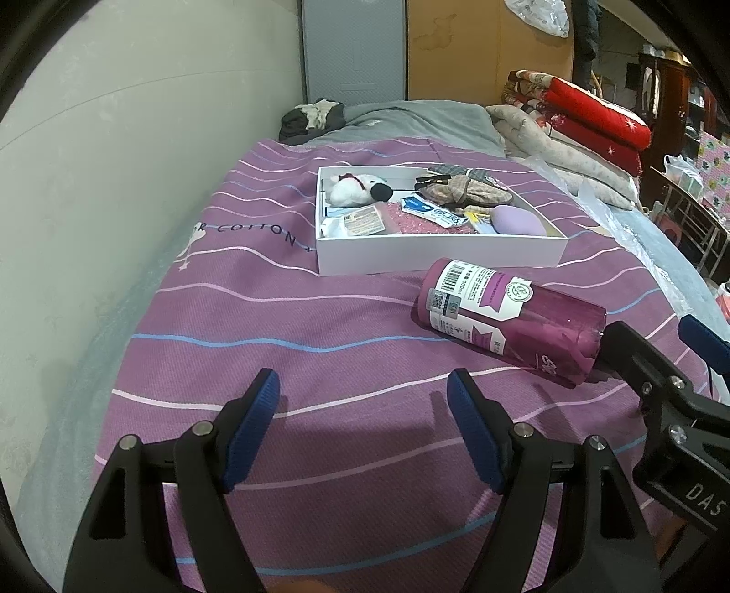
In this image, the depth of the spot at pixel (590, 322) is roughly 0.127 m.
In this image, the depth of the spot at pixel (538, 256) is roughly 0.249 m.
In this image, the depth of the spot at pixel (267, 270) is roughly 0.212 m.
In this image, the depth of the spot at pixel (431, 365) is roughly 0.171 m.
In this image, the depth of the spot at pixel (488, 390) is roughly 0.152 m.
